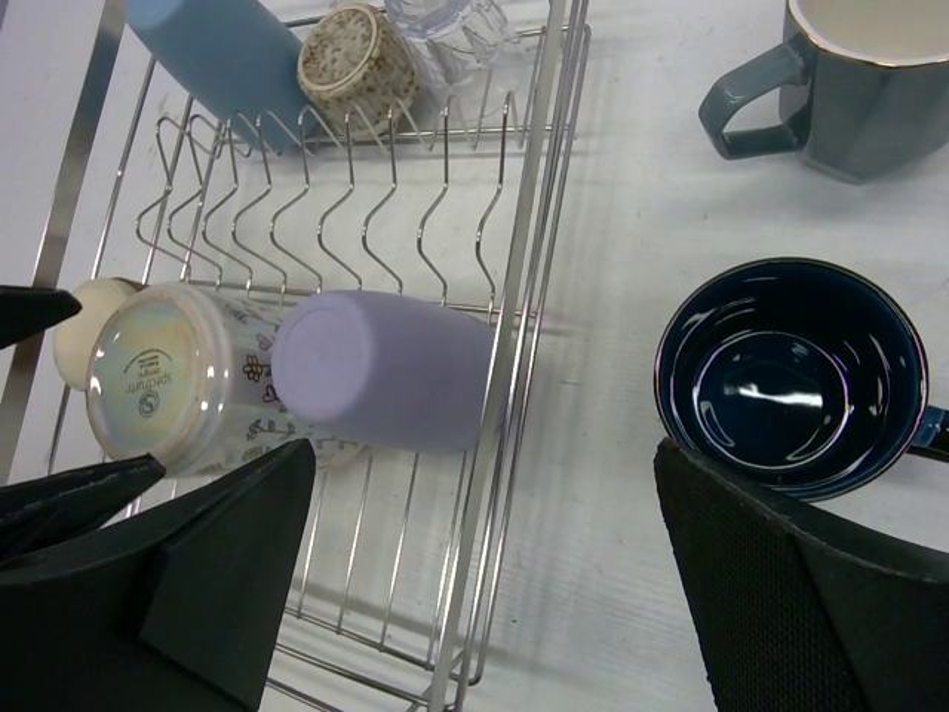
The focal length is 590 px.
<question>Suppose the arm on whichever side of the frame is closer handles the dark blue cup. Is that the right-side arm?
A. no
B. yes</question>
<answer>B. yes</answer>
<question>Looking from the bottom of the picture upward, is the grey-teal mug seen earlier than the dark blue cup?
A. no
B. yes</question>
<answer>A. no</answer>
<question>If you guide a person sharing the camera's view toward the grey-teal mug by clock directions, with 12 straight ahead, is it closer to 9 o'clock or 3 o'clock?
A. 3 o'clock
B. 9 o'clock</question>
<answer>A. 3 o'clock</answer>
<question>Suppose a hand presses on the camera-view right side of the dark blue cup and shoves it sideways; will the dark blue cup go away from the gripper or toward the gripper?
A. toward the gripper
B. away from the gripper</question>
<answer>A. toward the gripper</answer>
